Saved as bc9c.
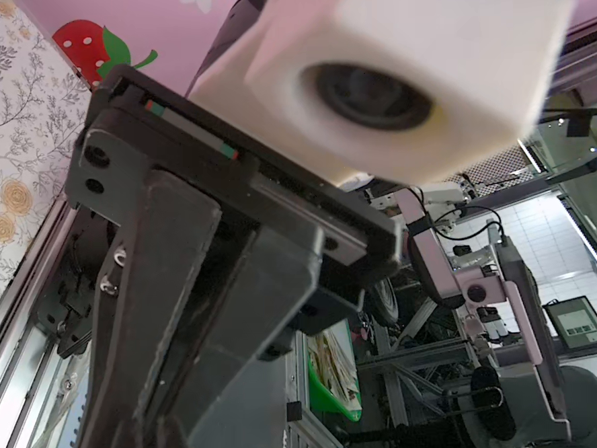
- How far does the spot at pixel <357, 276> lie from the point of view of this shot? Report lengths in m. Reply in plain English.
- The distance from the camera to the spot at pixel <357, 276> is 0.153m.
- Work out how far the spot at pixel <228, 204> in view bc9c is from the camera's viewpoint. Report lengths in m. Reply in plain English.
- The depth at the spot at pixel <228, 204> in view bc9c is 0.122m.
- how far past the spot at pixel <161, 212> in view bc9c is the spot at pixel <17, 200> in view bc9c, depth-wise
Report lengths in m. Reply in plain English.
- The camera's distance to the spot at pixel <17, 200> in view bc9c is greater than its distance to the spot at pixel <161, 212> in view bc9c by 0.306m.
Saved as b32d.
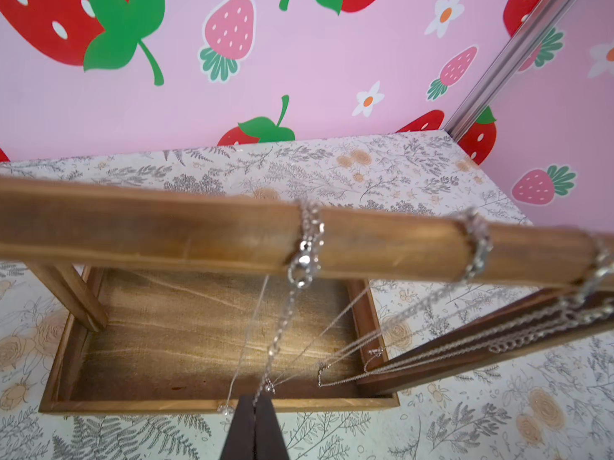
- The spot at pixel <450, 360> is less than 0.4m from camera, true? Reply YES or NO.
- YES
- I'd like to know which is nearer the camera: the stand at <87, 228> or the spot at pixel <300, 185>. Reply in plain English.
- Of the stand at <87, 228> and the spot at pixel <300, 185>, the camera is closer to the stand at <87, 228>.
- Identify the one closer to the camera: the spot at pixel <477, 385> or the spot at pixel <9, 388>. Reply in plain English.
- Out of the spot at pixel <477, 385> and the spot at pixel <9, 388>, closest to the camera is the spot at pixel <9, 388>.
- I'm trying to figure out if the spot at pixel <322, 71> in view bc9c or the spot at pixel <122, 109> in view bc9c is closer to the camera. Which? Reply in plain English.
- Of the spot at pixel <322, 71> in view bc9c and the spot at pixel <122, 109> in view bc9c, nearest the camera position is the spot at pixel <322, 71> in view bc9c.
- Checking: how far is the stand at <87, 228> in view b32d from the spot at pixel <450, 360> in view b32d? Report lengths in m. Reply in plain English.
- The real-world distance between the stand at <87, 228> in view b32d and the spot at pixel <450, 360> in view b32d is approximately 0.215m.
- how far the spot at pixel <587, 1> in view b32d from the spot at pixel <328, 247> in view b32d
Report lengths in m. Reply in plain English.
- The 3D distance between the spot at pixel <587, 1> in view b32d and the spot at pixel <328, 247> in view b32d comes to 0.713m.
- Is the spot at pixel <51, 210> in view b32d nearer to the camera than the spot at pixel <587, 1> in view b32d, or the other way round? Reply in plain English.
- Looking at the spot at pixel <587, 1> in view b32d and the spot at pixel <51, 210> in view b32d, what sits nearer the lens is the spot at pixel <51, 210> in view b32d.
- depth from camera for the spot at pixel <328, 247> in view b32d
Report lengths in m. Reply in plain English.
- The z-distance from the camera to the spot at pixel <328, 247> in view b32d is 0.067m.
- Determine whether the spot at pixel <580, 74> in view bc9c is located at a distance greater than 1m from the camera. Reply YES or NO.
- NO
